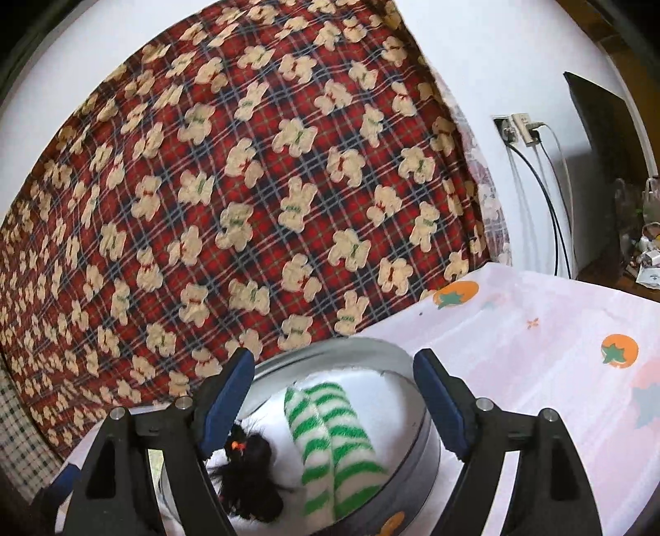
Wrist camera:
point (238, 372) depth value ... 8.9 cm.
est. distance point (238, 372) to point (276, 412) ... 25.0 cm.
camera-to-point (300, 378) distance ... 33.5 cm.
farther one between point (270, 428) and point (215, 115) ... Point (215, 115).
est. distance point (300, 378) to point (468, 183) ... 44.4 cm.
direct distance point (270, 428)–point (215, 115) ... 48.7 cm.
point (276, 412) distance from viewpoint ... 29.7 cm.
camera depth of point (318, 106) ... 34.3 cm.
